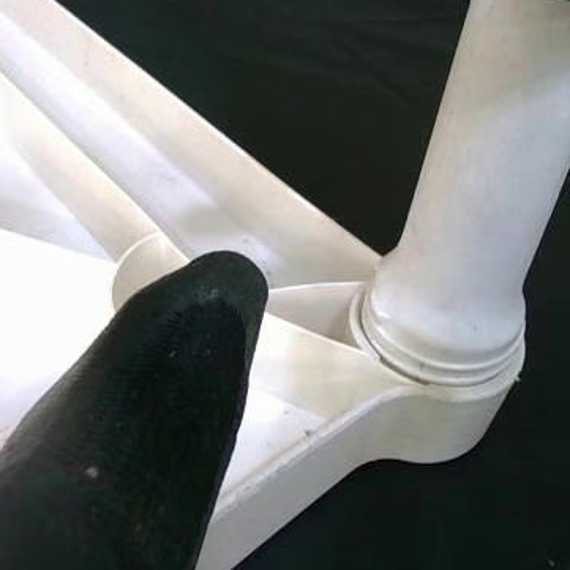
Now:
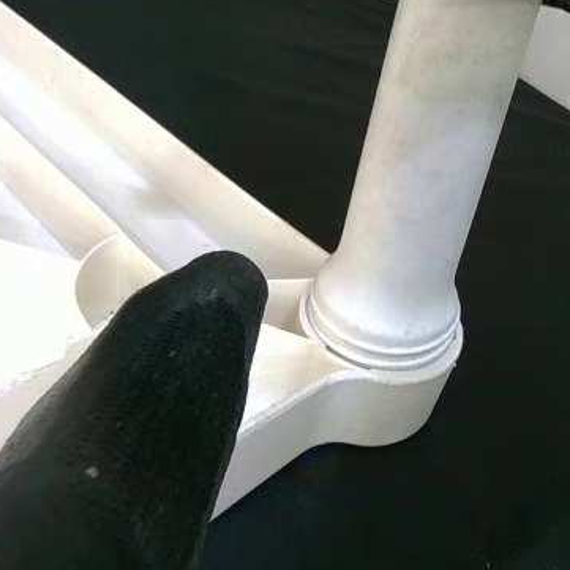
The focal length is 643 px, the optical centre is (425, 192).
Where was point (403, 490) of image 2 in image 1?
[462, 509]
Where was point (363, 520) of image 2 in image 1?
[423, 543]
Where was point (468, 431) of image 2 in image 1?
[526, 444]
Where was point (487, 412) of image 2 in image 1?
[544, 422]
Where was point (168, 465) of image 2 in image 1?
on the gripper
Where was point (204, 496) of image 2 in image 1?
on the gripper
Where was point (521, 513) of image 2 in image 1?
out of view
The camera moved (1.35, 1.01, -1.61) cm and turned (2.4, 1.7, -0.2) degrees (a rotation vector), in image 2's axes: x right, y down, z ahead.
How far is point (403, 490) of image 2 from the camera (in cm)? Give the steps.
Same point in image 1: (462, 509)
Lens distortion: small
With the camera's turn undone = (462, 509) rotated by (-2.4, -1.7, 0.2) degrees = (442, 543)
Shift in y = 543 - 490 = 53 px
Pixels from centre = 543 - 192 = 351 px
Depth = (focal length * move down - pixels from centre * move ahead) / shift = (643 * 1.01 - 351 * (-1.61)) / 53 = (649.43 - (-565.11)) / 53 = 1214.54 / 53 = 22.9 cm
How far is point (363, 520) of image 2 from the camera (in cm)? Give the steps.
Same point in image 1: (423, 543)
Lens distortion: small
With the camera's turn undone = (423, 543) rotated by (-2.4, -1.7, 0.2) degrees = (402, 579)
Shift in y = 579 - 520 = 59 px
Pixels from centre = 579 - 192 = 387 px
Depth = (focal length * move down - pixels from centre * move ahead) / shift = (643 * 1.01 - 387 * (-1.61)) / 59 = (649.43 - (-623.07)) / 59 = 1272.5 / 59 = 21.6 cm
